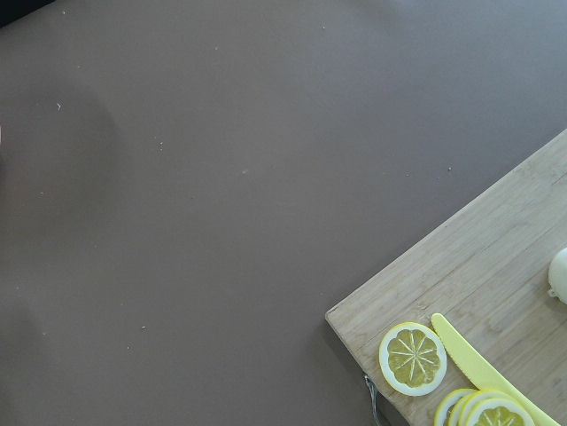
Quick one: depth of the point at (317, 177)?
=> 419 mm
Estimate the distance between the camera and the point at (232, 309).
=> 382 mm
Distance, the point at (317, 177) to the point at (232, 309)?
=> 155 mm
